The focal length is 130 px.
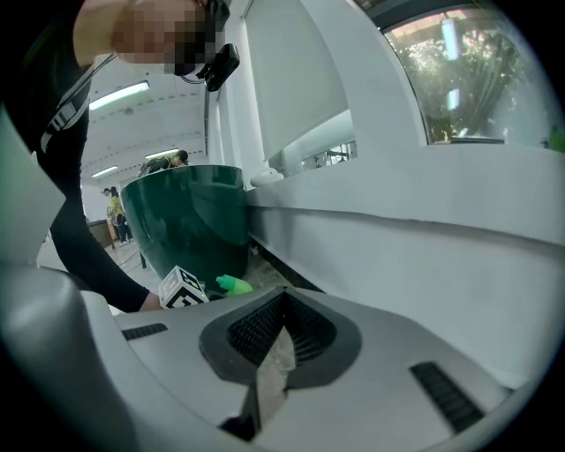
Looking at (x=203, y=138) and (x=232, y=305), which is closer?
(x=232, y=305)

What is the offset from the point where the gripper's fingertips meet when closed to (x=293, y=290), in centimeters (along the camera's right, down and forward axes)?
(1.4, -0.1, -0.7)

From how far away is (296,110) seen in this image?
1.588 feet

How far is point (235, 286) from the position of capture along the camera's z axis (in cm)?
29.6

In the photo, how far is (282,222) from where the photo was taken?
1.613 feet

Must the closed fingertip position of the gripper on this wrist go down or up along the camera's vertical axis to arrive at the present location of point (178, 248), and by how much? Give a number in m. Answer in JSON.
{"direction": "down", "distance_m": 0.034}

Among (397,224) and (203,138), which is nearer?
(397,224)

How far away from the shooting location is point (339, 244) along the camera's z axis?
0.28 metres

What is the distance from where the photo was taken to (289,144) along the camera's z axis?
599mm

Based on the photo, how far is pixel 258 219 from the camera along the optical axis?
765mm

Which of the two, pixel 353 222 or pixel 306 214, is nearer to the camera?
pixel 353 222

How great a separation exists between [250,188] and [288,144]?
0.39 m

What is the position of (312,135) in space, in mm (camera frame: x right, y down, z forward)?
(159, -506, 675)

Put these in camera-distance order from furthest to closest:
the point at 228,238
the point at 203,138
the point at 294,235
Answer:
the point at 203,138, the point at 228,238, the point at 294,235

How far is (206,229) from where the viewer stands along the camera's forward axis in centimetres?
43.3

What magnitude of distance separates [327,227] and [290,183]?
160 mm

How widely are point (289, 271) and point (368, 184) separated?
45.6 centimetres

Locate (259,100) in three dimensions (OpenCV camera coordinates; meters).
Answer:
(-0.176, -0.863, 0.726)

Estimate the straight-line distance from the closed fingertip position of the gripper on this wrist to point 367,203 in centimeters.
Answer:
17.9

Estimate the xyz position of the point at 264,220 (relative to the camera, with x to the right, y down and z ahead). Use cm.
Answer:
(-10.1, -1.8, 67.3)

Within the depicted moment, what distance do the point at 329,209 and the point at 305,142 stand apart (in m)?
0.68

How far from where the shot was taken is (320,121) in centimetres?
40.3

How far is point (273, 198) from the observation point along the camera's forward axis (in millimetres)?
481

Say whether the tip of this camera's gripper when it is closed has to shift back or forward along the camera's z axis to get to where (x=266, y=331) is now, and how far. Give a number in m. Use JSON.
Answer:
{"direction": "back", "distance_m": 0.024}

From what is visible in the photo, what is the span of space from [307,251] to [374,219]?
0.23 meters

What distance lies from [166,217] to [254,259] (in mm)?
558

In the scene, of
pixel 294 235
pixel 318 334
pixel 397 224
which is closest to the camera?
pixel 318 334
